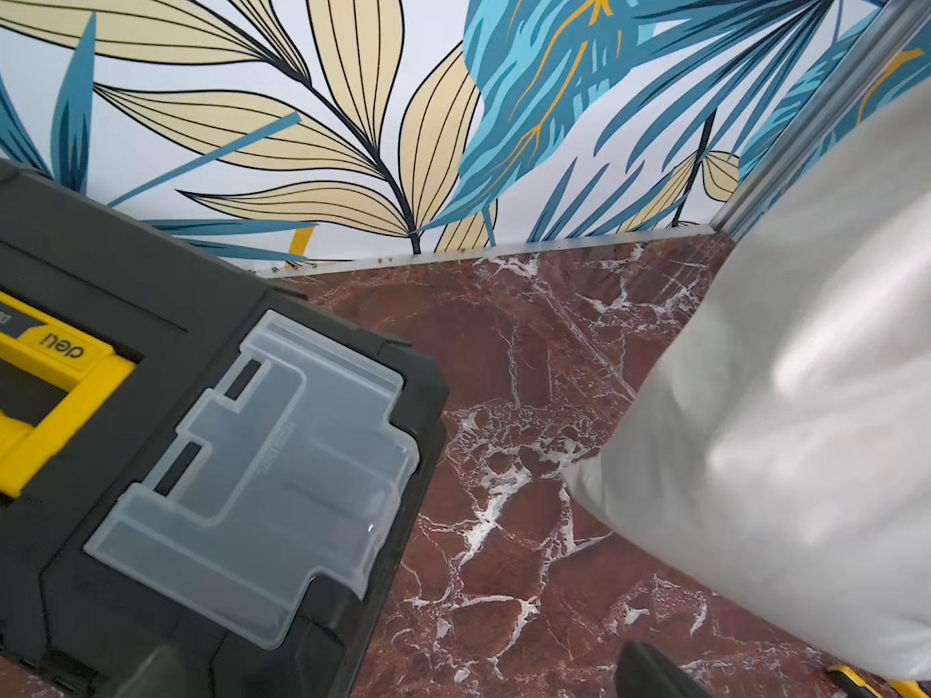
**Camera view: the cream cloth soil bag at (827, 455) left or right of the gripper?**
I'm going with right.

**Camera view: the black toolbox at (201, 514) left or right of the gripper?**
I'm going with left.

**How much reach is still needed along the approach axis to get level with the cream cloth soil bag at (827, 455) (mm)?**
74 mm ahead.

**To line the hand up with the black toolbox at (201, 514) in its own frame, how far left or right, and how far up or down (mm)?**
You'd move 78 mm left and 31 mm down.

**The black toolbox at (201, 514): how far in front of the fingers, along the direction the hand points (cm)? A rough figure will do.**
8 cm.

